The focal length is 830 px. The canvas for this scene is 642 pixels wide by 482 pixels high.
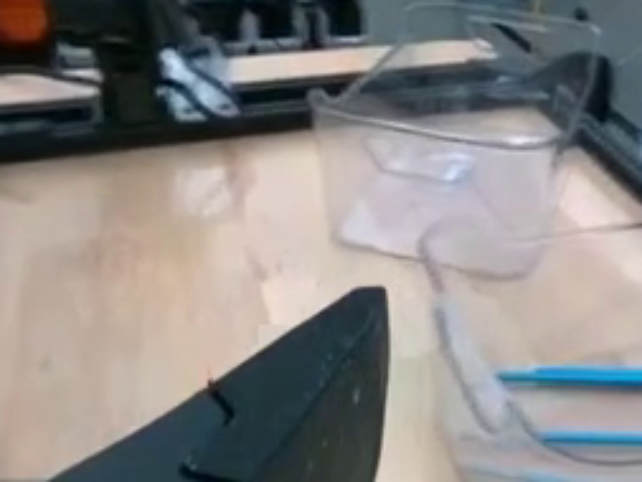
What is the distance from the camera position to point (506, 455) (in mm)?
419

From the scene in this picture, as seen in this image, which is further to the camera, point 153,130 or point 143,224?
point 153,130

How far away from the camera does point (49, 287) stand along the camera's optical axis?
563 mm

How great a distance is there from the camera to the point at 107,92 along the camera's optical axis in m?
0.701

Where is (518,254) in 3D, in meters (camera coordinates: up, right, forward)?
(-0.010, 0.135, 0.549)

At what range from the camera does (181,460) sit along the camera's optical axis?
6.6cm

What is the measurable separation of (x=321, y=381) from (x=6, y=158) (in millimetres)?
678

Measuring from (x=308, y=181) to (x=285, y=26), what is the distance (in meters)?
1.868

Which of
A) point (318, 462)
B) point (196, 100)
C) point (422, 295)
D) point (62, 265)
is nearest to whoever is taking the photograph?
point (318, 462)

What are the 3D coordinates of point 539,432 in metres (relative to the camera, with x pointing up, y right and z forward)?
(-0.101, 0.115, 0.428)

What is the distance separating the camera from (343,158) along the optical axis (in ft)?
1.821

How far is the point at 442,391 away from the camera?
0.464 meters

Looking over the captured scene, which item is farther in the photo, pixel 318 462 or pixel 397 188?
pixel 397 188

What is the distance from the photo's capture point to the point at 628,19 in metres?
3.301

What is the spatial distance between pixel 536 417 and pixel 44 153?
46.2cm

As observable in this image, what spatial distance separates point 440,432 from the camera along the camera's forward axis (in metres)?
0.439

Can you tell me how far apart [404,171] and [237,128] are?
0.777ft

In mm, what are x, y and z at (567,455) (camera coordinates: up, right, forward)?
(-110, 127, 415)

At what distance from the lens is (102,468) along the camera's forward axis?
0.219 ft

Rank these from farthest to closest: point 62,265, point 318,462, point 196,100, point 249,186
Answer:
point 196,100, point 249,186, point 62,265, point 318,462

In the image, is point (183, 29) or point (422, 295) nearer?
point (422, 295)

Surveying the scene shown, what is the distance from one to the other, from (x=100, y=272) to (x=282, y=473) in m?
0.525

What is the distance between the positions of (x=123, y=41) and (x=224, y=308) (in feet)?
0.851
